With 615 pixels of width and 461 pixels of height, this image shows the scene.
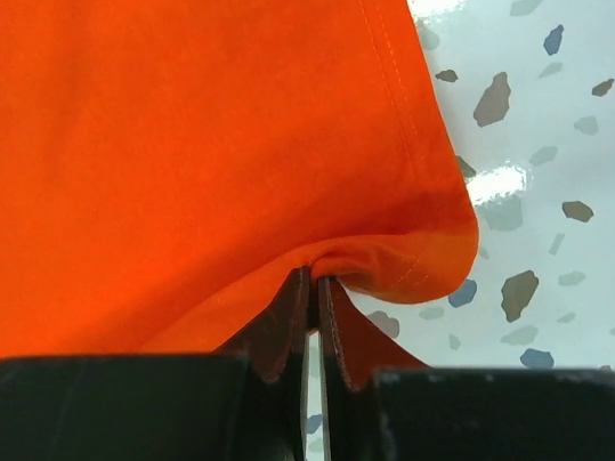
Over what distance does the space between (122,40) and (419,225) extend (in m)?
0.151

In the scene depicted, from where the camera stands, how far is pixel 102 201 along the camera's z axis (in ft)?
0.705

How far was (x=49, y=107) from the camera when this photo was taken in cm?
20.5

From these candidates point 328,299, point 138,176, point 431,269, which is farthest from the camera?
point 138,176

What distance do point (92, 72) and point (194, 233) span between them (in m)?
0.084

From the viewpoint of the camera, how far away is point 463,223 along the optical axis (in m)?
0.195

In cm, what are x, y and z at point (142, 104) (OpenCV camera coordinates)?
(-7.3, -5.6, 19.9)

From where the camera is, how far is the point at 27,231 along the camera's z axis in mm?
225

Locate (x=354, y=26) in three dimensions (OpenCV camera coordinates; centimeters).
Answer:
(1.9, -8.2, 17.9)

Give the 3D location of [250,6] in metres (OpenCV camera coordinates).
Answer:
(-0.023, -0.091, 0.181)

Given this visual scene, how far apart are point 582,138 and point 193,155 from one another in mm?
167

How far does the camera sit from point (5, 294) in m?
0.237

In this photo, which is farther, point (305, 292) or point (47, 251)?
point (47, 251)

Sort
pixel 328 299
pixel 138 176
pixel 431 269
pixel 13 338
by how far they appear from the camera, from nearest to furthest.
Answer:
pixel 328 299
pixel 431 269
pixel 138 176
pixel 13 338

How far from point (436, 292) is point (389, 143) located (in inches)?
2.63

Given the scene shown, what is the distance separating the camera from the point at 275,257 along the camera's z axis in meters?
0.208

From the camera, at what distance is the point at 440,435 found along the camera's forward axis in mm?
30

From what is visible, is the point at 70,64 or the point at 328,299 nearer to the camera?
the point at 328,299

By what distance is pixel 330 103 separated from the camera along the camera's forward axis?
0.617 ft

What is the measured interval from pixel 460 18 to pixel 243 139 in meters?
0.102

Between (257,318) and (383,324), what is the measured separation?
13.5cm

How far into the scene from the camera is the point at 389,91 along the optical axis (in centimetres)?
18.4
